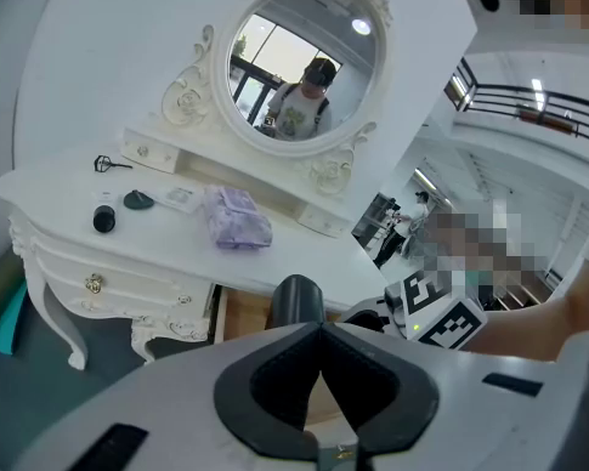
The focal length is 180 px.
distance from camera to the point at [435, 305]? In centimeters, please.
That's 13.0 centimeters.
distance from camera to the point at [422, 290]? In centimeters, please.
Maybe 15.3 centimeters.
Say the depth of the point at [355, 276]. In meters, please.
Maybe 0.469 meters.
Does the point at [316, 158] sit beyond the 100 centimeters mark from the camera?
Nope
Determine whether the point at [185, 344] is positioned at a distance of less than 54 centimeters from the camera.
Yep
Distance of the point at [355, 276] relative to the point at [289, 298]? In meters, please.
About 0.301 meters apart.
